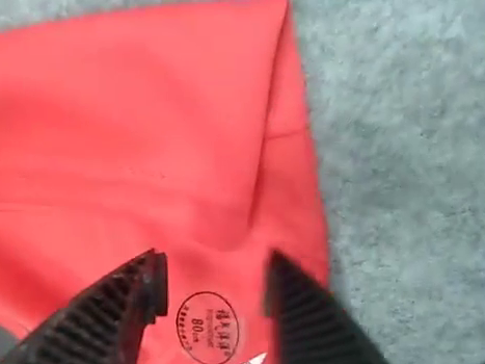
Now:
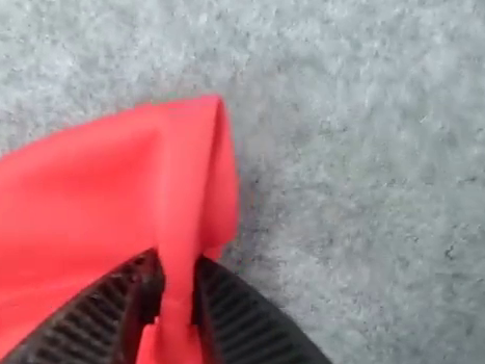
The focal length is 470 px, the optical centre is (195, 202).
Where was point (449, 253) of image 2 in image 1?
out of view
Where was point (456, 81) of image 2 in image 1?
out of view
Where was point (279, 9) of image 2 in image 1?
out of view
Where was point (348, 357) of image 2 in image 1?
[424, 239]
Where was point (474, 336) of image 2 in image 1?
out of view
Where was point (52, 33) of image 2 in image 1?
out of view
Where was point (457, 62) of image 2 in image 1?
out of view
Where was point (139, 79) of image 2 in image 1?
out of view
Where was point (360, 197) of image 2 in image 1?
out of view
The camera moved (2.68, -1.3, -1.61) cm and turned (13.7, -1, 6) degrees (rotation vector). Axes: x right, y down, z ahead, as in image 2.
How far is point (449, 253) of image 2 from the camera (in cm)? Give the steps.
Match in image 1: out of view, so can't triangulate
Estimated depth: about 15.0 cm
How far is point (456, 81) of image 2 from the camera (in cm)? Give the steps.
Match in image 1: out of view, so can't triangulate
Estimated depth: about 13.7 cm
